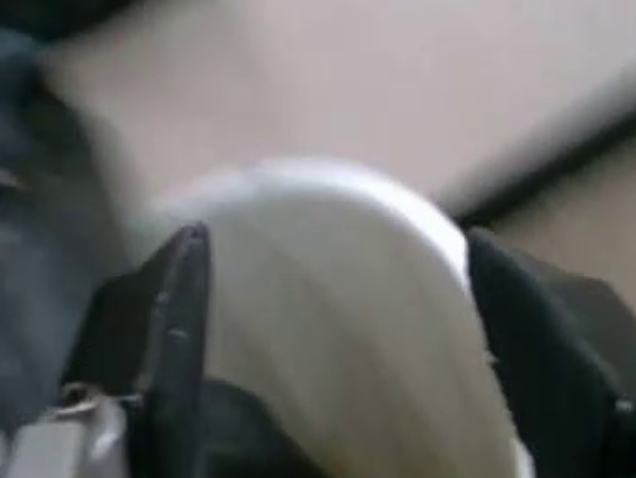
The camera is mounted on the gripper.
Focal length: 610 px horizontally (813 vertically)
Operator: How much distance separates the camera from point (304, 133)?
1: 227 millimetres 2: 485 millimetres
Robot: 2
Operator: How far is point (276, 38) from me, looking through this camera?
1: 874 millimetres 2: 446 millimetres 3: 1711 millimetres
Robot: 2
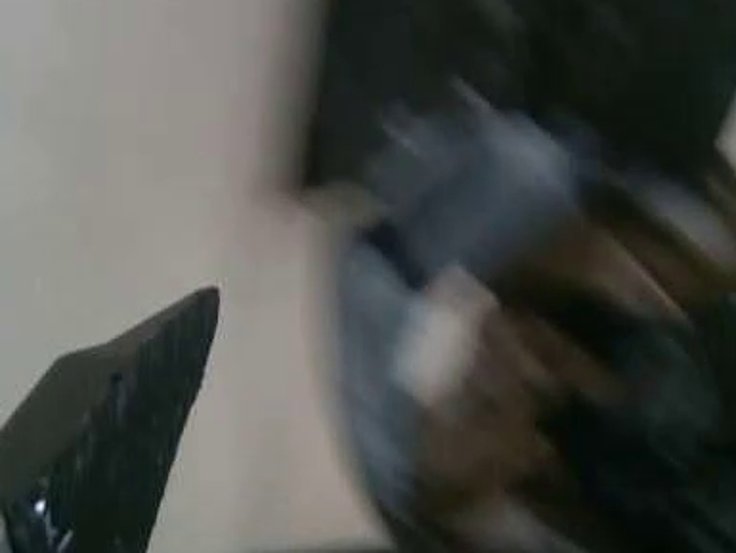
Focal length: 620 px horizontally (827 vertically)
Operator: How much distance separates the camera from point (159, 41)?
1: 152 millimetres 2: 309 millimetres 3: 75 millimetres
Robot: 2
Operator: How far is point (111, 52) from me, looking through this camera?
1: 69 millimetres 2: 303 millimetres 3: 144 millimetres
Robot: 2
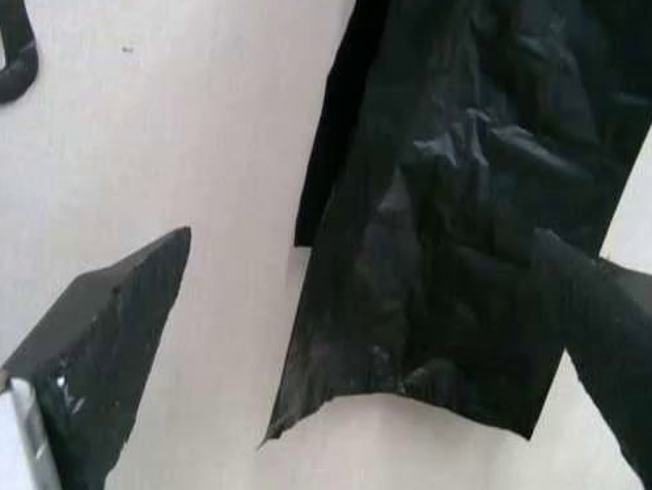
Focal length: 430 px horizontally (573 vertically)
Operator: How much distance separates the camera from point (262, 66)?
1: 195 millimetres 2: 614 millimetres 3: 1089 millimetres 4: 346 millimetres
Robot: 4
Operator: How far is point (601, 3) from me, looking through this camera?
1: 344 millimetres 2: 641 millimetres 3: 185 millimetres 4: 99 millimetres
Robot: 1
